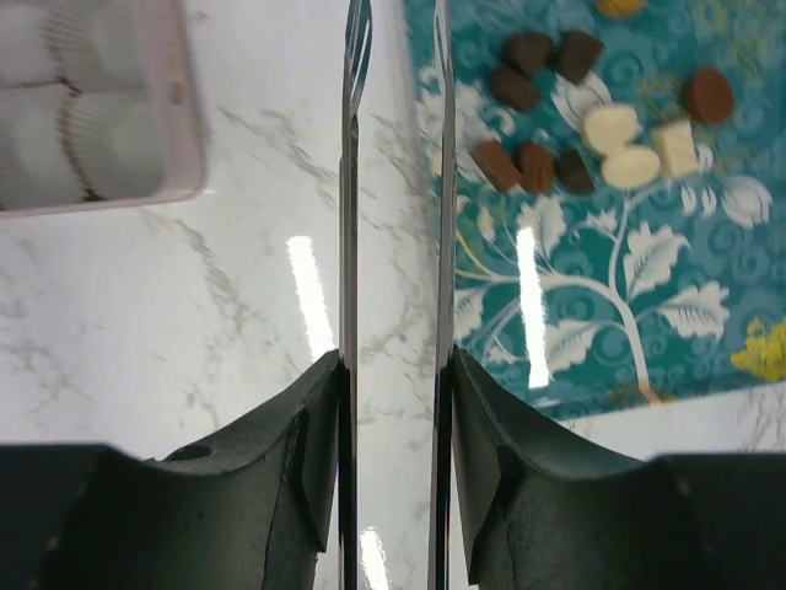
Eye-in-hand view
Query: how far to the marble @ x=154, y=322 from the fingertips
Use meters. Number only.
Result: 0.267
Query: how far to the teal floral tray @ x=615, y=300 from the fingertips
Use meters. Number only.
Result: 0.262
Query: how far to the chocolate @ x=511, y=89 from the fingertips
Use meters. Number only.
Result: 0.222
